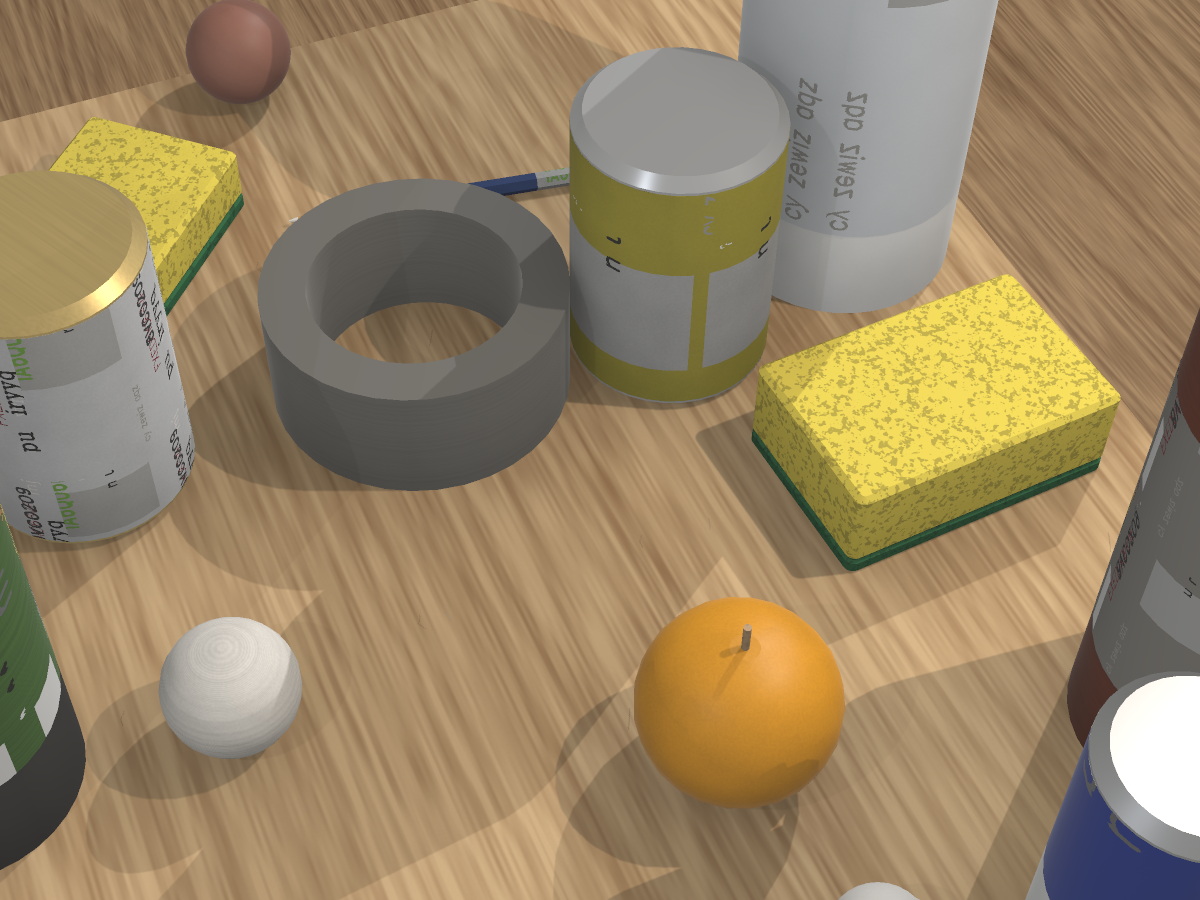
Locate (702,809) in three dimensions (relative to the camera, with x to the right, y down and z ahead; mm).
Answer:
(32, 112, 605)

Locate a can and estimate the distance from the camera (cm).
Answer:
[674,221], 63.9 cm

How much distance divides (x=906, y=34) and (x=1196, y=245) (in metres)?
1.56

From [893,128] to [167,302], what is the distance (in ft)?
0.91

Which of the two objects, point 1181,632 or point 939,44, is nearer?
point 1181,632

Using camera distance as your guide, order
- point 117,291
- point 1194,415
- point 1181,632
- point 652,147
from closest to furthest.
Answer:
1. point 1194,415
2. point 1181,632
3. point 117,291
4. point 652,147

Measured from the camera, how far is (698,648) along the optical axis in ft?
1.89

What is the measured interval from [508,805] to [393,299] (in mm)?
221

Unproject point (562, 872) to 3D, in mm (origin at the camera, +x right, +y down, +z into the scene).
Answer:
(-11, 128, 590)

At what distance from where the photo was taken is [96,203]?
618 mm

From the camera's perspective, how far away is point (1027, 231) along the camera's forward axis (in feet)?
6.95

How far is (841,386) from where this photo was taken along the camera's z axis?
26.24 inches

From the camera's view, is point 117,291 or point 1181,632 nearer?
point 1181,632

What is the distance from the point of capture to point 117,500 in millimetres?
653

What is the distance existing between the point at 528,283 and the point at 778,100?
0.11m

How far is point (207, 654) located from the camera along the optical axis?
58.8 centimetres

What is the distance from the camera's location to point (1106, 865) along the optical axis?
0.47 metres

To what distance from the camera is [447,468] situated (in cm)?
67.8
